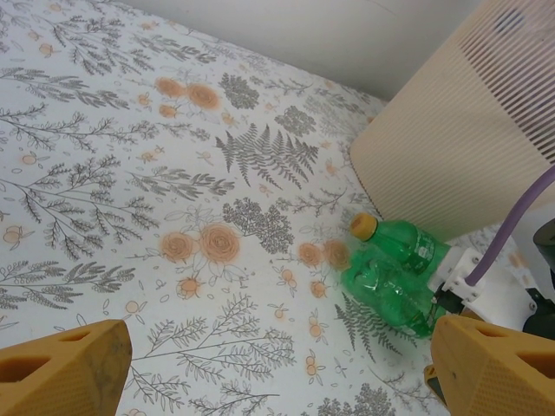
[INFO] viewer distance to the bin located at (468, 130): 35.8 centimeters
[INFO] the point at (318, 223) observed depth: 41.3 centimeters
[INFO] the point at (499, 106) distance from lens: 33.0 centimeters
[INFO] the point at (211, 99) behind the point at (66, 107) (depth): 10.4 centimeters
